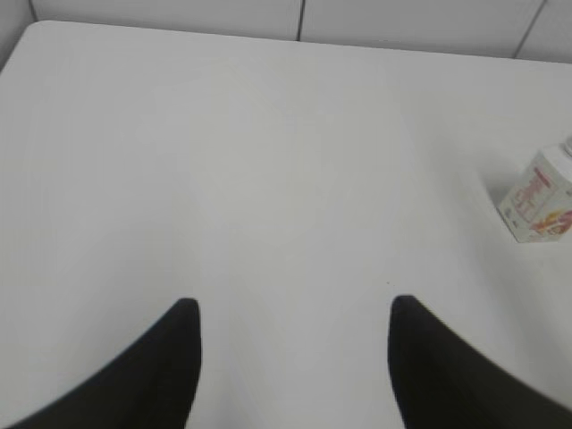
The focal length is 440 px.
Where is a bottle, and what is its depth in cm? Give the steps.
Position in the image: (534, 210)
Endpoints: (534, 157), (534, 241)
Span in pixels = 241 - 157 = 84 px
True span ≈ 9.3 cm
Distance from the camera = focal length × true span / span in pixels = 440 × 9.3 / 84 = 48.7 cm
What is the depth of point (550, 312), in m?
0.426
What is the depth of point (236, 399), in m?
0.336
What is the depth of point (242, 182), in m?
0.487
